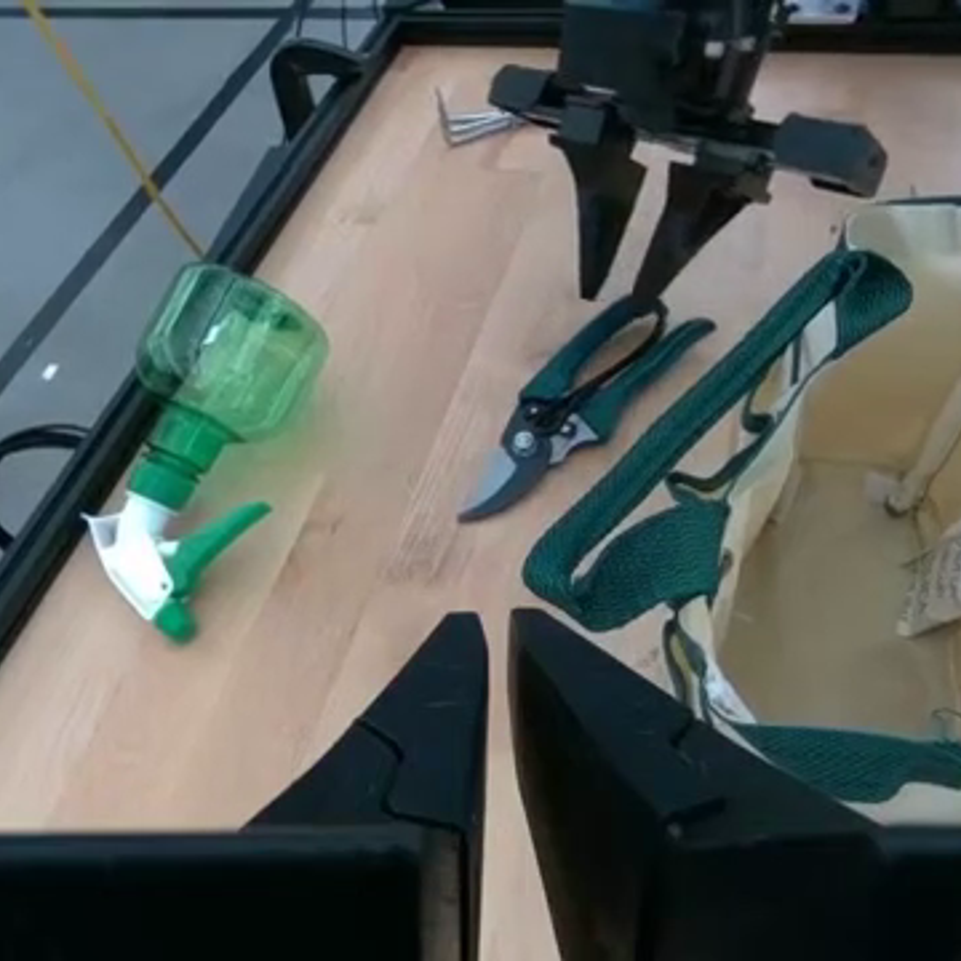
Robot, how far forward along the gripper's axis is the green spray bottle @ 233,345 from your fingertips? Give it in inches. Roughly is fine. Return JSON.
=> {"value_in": 12}
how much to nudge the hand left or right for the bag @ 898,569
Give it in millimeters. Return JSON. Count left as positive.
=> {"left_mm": -193}
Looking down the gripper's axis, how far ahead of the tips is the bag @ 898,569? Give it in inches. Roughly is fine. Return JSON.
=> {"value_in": 9}
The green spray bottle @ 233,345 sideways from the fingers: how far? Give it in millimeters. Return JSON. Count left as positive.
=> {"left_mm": 94}
